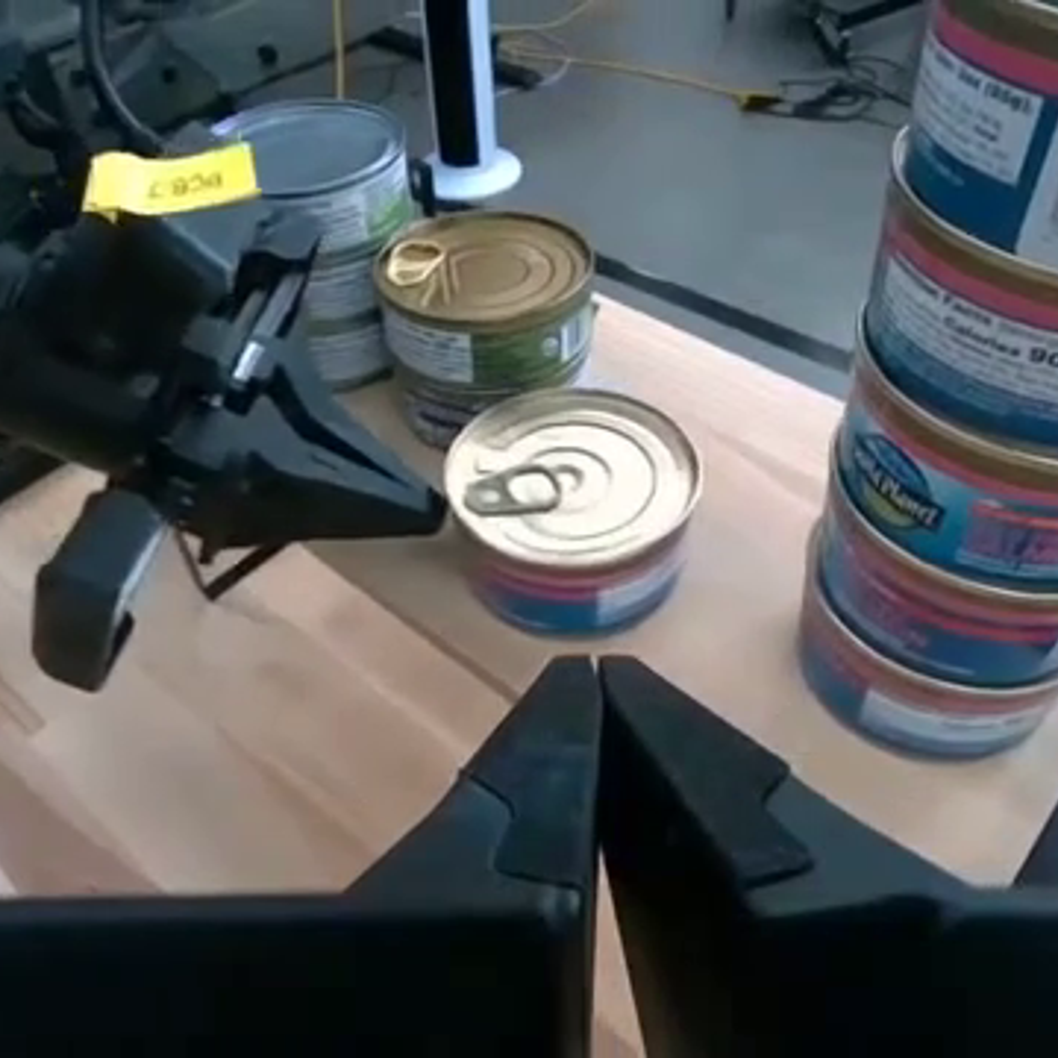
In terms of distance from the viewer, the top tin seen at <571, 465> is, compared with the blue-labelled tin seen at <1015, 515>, farther.
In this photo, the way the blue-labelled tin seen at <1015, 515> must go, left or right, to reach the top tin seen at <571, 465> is left.
